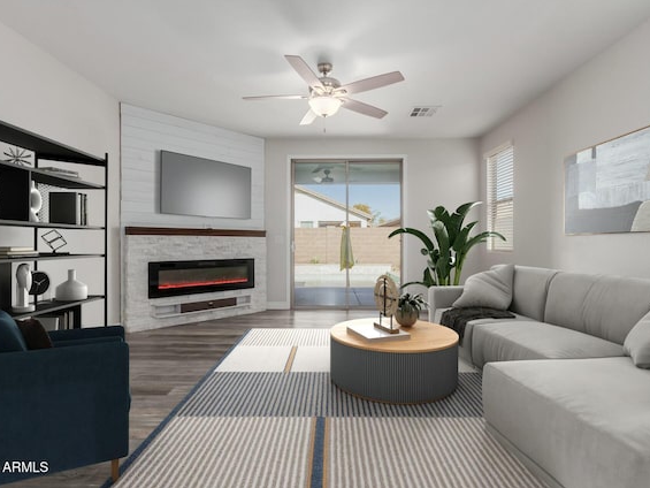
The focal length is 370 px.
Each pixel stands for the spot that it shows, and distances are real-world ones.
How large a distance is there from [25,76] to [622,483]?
4.45m

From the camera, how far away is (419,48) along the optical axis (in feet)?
10.1

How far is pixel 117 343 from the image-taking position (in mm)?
1579

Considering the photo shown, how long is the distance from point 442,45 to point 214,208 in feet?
11.7

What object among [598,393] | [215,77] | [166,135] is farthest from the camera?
[166,135]

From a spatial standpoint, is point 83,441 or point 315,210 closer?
point 83,441

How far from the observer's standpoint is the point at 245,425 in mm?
2120

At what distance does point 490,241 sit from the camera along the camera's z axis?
5316 millimetres

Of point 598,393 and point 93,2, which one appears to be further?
point 93,2

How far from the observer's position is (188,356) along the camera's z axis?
343 cm

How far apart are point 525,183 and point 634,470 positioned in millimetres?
3838

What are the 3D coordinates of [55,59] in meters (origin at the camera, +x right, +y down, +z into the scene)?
(-2.43, -1.67, 3.41)

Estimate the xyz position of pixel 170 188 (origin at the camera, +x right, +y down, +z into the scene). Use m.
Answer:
(-2.00, -0.73, 4.87)

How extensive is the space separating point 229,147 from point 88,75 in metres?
1.98

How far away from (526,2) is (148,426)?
354 centimetres

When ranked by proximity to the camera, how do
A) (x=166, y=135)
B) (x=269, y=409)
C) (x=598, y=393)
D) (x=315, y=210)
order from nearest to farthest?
(x=598, y=393)
(x=269, y=409)
(x=166, y=135)
(x=315, y=210)

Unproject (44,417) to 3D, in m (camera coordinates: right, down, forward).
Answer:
(-1.08, 0.66, 1.45)

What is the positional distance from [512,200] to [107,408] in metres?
4.74

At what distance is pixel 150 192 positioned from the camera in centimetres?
475

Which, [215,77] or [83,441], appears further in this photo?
[215,77]

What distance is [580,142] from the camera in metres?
3.37

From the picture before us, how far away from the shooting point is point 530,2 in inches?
95.8

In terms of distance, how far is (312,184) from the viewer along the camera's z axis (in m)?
5.91
